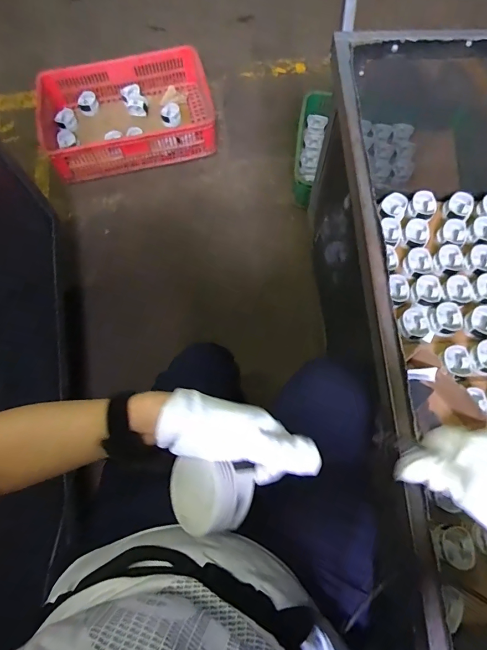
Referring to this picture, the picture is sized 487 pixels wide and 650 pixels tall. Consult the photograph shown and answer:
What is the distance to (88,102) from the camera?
4.891 feet

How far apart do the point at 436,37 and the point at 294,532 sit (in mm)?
882

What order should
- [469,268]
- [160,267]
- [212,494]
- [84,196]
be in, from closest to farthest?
1. [212,494]
2. [469,268]
3. [160,267]
4. [84,196]

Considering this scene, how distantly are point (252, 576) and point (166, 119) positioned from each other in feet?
5.00

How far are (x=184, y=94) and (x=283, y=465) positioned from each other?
5.261 ft

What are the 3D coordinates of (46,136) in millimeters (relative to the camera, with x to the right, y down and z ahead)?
(-694, -662, 1342)

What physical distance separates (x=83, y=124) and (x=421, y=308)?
1.42m

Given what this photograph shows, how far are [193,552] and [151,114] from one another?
1.58 m

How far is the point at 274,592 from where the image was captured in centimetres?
40.1

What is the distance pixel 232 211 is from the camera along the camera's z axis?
1376mm

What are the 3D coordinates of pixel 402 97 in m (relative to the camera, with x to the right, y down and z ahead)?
(0.574, -0.822, 1.378)

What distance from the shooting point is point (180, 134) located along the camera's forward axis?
1.36 meters

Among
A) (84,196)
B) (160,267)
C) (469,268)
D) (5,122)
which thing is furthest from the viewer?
(5,122)

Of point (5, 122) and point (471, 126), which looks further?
point (5, 122)

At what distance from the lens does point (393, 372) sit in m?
0.49

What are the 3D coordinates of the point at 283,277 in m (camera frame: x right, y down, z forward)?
(0.151, -0.183, 1.456)

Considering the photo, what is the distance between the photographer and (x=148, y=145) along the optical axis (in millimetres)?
1375

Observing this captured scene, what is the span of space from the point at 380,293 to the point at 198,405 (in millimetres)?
315

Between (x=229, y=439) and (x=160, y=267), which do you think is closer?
(x=229, y=439)

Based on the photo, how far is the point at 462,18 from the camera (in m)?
1.63

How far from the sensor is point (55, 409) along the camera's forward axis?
363mm

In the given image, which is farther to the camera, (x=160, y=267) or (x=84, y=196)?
(x=84, y=196)

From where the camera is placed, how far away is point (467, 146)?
129.8cm
